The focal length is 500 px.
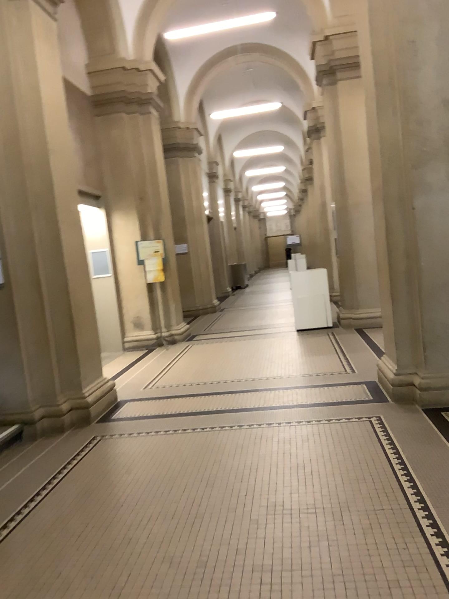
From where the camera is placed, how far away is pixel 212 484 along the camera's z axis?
3.14 m

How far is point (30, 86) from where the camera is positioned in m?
4.56

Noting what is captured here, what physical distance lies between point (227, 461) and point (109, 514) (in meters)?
0.89

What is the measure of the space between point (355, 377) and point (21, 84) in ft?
13.7

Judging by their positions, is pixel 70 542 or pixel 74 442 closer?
pixel 70 542

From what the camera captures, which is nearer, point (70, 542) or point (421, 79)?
point (70, 542)

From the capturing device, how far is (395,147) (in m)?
4.15

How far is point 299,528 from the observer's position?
254cm

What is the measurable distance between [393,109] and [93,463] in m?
3.66

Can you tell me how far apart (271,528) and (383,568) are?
1.97ft

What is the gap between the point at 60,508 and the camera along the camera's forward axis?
10.1 feet

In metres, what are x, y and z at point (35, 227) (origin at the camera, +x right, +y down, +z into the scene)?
(-1.73, -0.64, 4.57)

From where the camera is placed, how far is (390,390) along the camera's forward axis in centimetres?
435

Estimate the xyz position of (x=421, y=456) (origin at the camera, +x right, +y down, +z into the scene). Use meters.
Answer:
(1.24, 1.01, 3.19)

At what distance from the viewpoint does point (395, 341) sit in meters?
4.43

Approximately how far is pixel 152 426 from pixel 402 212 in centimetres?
278

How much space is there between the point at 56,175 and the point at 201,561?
3.59m

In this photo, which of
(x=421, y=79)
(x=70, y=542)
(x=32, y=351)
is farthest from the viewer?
(x=32, y=351)

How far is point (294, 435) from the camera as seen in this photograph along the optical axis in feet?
12.5

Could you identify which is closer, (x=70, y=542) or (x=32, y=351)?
(x=70, y=542)

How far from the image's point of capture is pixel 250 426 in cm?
413

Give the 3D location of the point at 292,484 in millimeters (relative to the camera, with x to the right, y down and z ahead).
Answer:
(402, 1120, 3021)

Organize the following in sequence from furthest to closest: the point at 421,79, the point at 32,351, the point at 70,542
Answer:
the point at 32,351 > the point at 421,79 > the point at 70,542
